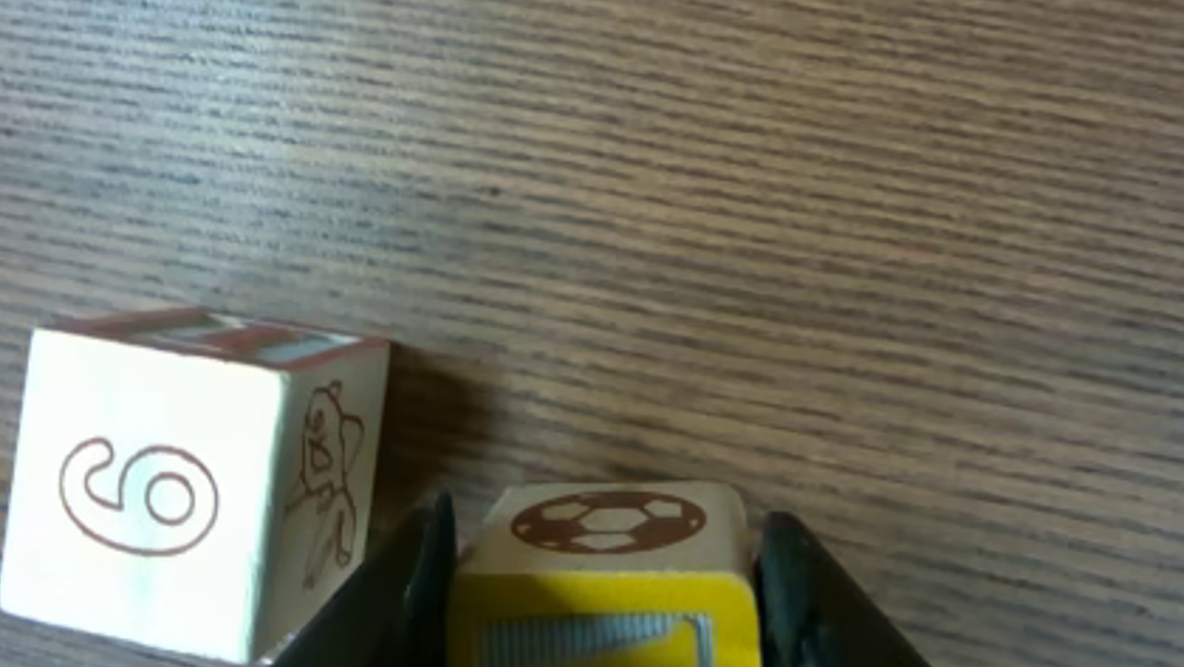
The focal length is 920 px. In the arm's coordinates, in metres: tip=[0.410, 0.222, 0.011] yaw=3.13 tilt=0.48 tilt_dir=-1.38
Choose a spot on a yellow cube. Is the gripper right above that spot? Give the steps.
Yellow cube: pixel (606, 614)
Spot straight below the gripper: (605, 556)
Gap right in the picture ~ 0.001 m
Gap up in the picture ~ 0.000 m
Picture right, in the arm's axes = (cos(yaw), sin(yaw)) = (cos(3.13), sin(3.13)) = (-1.000, 0.012)
Picture up, in the arm's axes = (-sin(yaw), cos(yaw)) = (-0.012, -1.000)
Move = gap right * picture right + gap up * picture up = 0.001 * (-1.000, 0.012) + 0.000 * (-0.012, -1.000) = (-0.001, 0.000) m
Target = tip + move = (0.410, 0.222) + (-0.001, 0.000) = (0.409, 0.222) m
Distance to move = sqrt((-0.001)**2 + 0.000**2) = 0.001 m
Lined up (within 0.02 m)? 0.001 < 0.02, so yes
